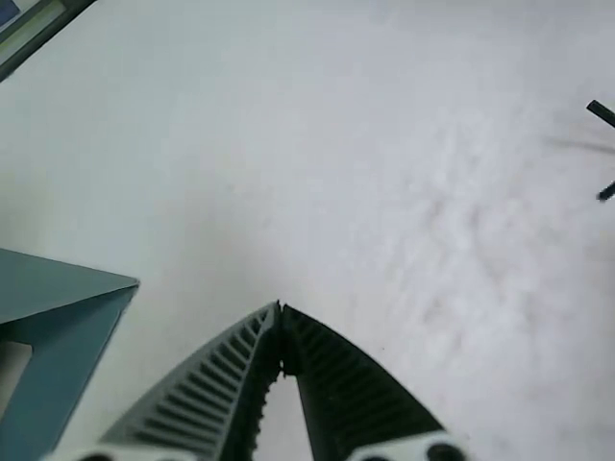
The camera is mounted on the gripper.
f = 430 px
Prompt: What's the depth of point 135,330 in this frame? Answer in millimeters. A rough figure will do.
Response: 228 mm

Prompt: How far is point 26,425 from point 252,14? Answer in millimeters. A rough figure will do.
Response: 320 mm

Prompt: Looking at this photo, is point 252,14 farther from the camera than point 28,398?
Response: yes

